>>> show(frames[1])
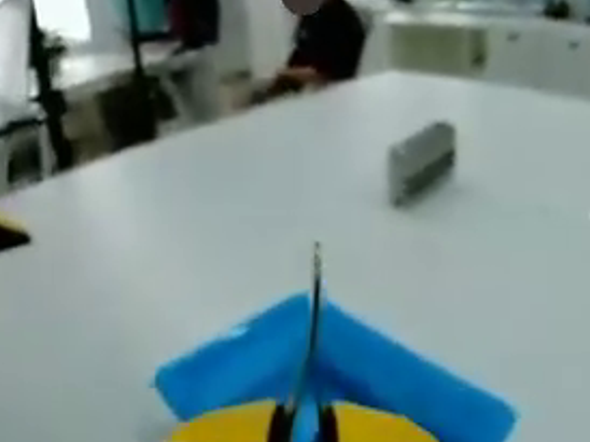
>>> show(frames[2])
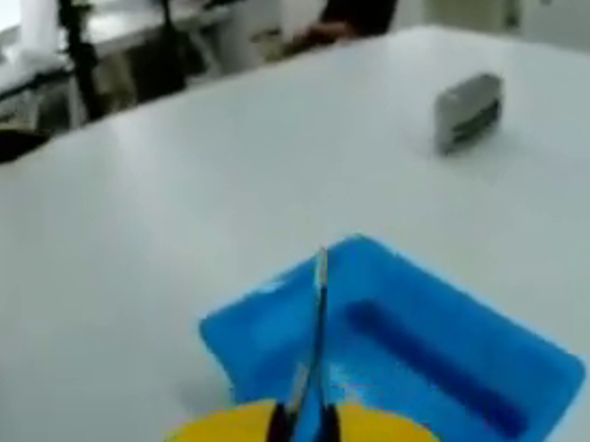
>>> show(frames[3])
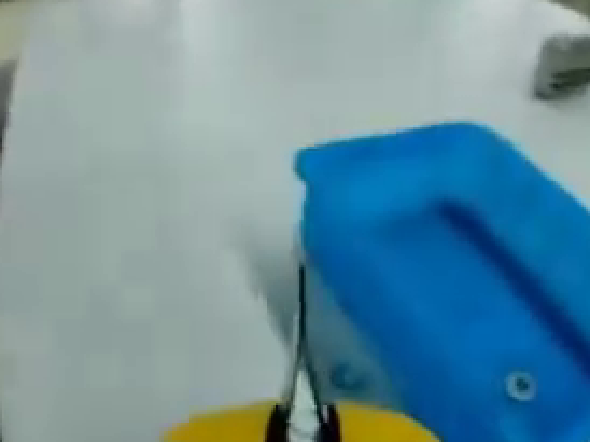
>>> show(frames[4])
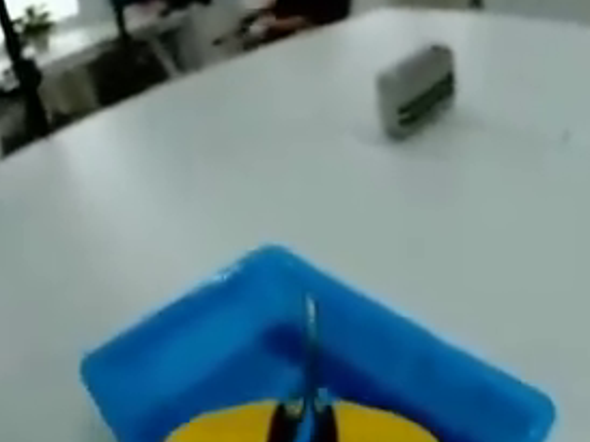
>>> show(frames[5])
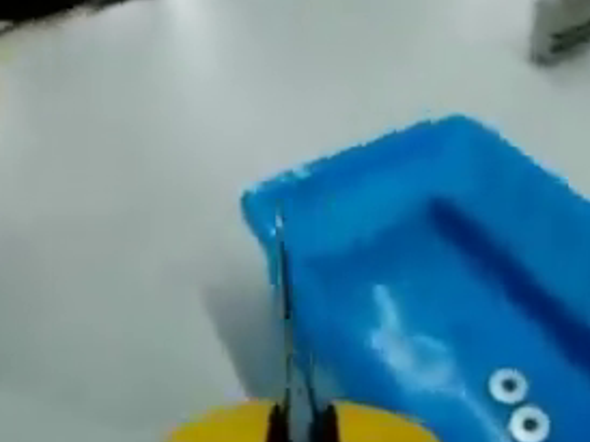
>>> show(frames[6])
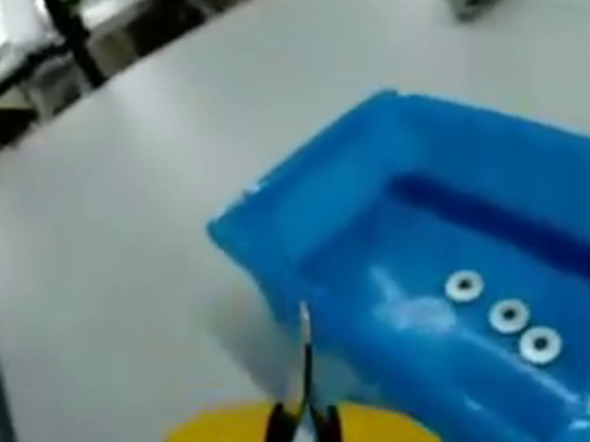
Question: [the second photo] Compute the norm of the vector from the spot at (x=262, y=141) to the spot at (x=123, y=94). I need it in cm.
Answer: 229.6 centimetres

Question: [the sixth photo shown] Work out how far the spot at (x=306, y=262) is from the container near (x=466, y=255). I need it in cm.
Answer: 8.0 centimetres

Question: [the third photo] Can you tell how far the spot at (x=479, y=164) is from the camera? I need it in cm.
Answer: 24.6 centimetres

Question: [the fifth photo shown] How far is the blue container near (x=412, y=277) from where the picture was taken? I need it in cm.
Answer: 21.0 centimetres

